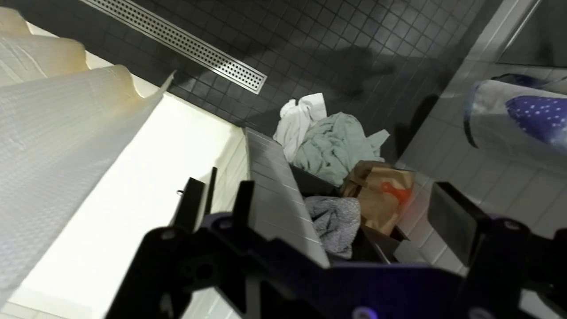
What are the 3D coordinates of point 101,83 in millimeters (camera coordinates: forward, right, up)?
(831, -467, 194)

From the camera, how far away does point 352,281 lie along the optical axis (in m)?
0.083

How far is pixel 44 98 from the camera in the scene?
57.3 centimetres

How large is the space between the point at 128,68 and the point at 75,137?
1.658 ft

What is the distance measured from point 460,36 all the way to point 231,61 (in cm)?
83.0

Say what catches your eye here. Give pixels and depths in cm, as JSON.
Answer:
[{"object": "paper bag", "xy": [381, 195], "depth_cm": 99.5}]

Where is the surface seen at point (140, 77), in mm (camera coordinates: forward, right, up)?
(1089, -481, 276)

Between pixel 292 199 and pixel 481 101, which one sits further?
pixel 481 101

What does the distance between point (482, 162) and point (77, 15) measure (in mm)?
1290

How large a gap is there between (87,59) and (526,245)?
123.8 centimetres

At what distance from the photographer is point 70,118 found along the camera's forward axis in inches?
25.28

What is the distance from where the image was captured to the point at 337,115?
1189 millimetres

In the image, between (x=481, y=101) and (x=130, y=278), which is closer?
(x=130, y=278)

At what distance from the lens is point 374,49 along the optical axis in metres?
1.149

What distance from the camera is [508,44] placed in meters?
1.052

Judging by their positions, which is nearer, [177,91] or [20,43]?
[20,43]

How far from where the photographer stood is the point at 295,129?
116.7 centimetres

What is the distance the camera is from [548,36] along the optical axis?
971 mm
